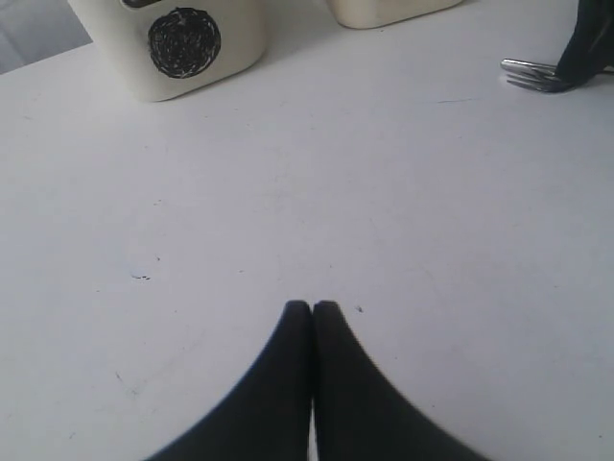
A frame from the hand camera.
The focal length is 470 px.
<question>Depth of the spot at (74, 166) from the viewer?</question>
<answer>~43.4 cm</answer>
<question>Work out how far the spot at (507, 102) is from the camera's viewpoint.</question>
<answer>~36.8 cm</answer>
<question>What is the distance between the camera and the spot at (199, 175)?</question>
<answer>~38.6 cm</answer>
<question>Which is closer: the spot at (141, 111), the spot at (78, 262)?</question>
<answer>the spot at (78, 262)</answer>
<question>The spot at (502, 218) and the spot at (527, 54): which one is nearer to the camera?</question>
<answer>the spot at (502, 218)</answer>
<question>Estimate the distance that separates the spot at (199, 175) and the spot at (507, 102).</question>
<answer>~25.0 cm</answer>
